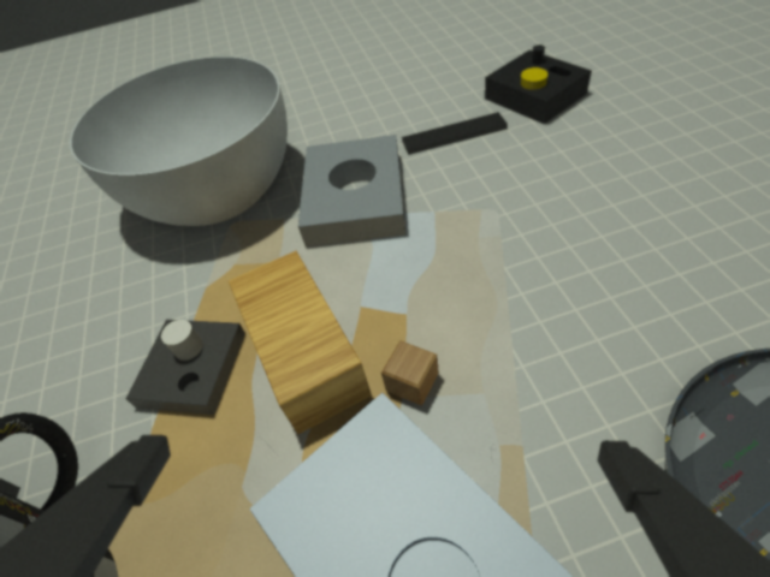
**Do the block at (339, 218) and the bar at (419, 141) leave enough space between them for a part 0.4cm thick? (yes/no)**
yes

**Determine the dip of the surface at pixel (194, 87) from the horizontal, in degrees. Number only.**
82

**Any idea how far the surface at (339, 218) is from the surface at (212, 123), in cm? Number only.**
20.6

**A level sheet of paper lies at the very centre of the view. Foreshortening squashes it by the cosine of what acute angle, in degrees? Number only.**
40

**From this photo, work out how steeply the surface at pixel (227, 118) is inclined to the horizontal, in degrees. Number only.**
61

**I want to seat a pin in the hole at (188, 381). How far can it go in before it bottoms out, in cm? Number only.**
0.9

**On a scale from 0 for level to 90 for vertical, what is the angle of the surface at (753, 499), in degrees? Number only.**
0

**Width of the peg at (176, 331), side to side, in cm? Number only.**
1.9

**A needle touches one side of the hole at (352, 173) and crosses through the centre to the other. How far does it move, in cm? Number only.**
4.1

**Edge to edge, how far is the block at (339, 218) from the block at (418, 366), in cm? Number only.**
11.4

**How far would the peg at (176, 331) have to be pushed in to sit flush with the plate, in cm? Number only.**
1.9

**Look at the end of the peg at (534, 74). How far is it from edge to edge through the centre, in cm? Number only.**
2.3

